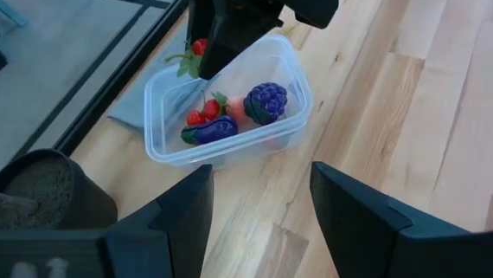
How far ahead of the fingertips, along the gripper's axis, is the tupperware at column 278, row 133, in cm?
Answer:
15.0 centimetres
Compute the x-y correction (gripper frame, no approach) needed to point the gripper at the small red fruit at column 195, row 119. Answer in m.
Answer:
Left: 0.061 metres, down: 0.060 metres
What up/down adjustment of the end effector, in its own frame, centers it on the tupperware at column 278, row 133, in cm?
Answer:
Down: 4.1 centimetres
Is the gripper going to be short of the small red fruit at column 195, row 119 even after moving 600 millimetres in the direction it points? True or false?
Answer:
False
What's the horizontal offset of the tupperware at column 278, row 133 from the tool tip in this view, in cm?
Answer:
Right: 3.1 centimetres
